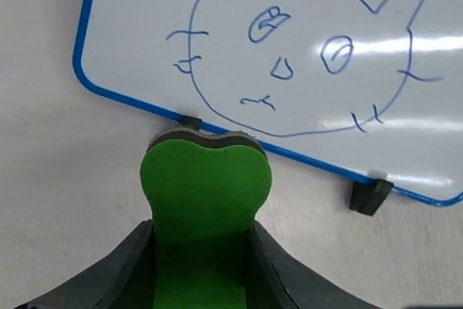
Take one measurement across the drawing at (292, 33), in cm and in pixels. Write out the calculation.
Actual size ≈ 14.2 cm
Edge pixels: (191, 10), (412, 61)
Size in the image = sqrt((412 - 191)^2 + (61 - 10)^2) = 227 px
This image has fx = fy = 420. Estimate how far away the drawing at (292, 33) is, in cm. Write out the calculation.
Depth = focal length * actual size / size in the image = 420 * 14.2 / 227 = 26.3 cm
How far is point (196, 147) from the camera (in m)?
0.124
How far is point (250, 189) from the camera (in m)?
0.126
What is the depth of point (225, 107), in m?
0.283
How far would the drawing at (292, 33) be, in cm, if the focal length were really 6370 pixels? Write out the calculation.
Depth = focal length * actual size / size in the image = 6370 * 14.2 / 227 = 398.5 cm
